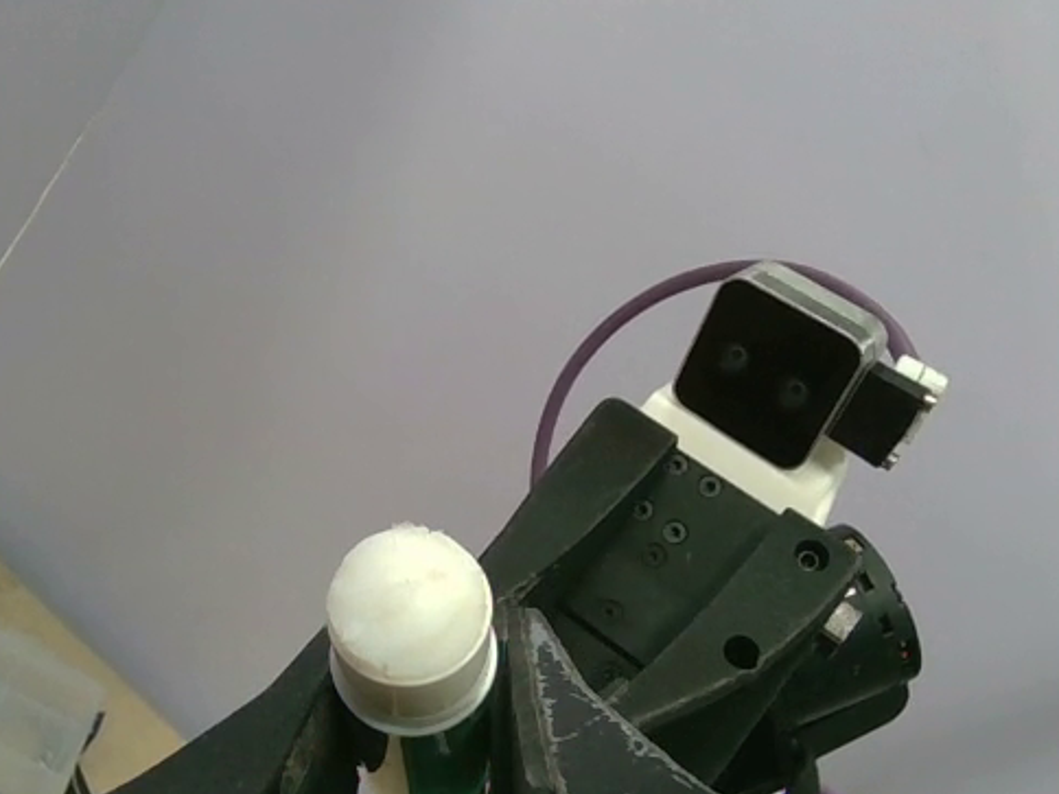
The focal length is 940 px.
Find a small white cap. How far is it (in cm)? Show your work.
Pixel: (412, 591)
Opposite edges: (401, 525), (419, 732)
Size in pixels = sqrt((419 - 401)**2 + (732 - 525)**2) = 208 px
Actual size ~ 2.3 cm
Depth = focal length * actual size / size in pixels = 940 * 2.3 / 208 = 10.4 cm
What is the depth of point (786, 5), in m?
0.650
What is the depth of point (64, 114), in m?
0.769
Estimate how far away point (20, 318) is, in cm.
84.0
